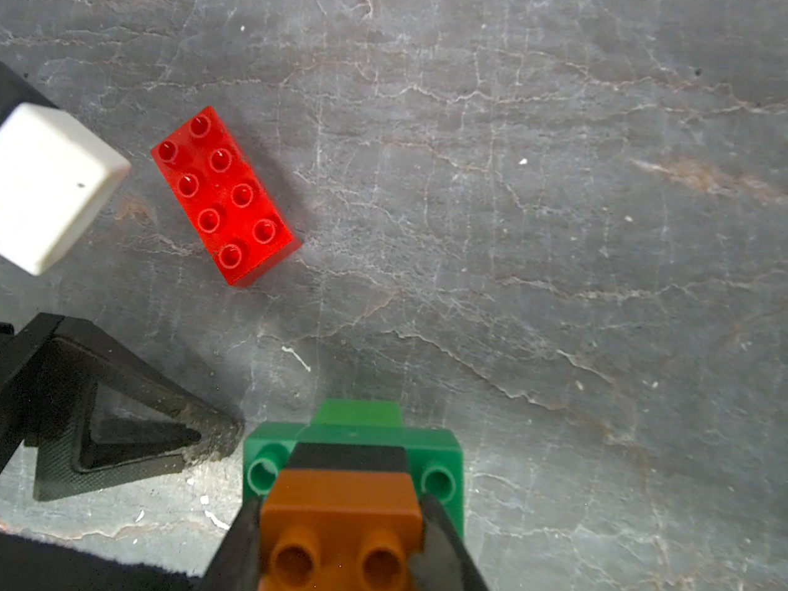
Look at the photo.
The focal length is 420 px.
I need to know which of the orange brick at (339, 545) and the red oblong brick at (224, 197) is farther from the camera. Tell me briefly.
The red oblong brick, I'd say.
What gripper opening do I need for the red oblong brick at (224, 197)? Round it. Tell me briefly.
Around 0.03 metres, I'd say.
What's the physical length of the red oblong brick at (224, 197)? Round it. Answer in a sentence.
It's about 0.07 metres long.
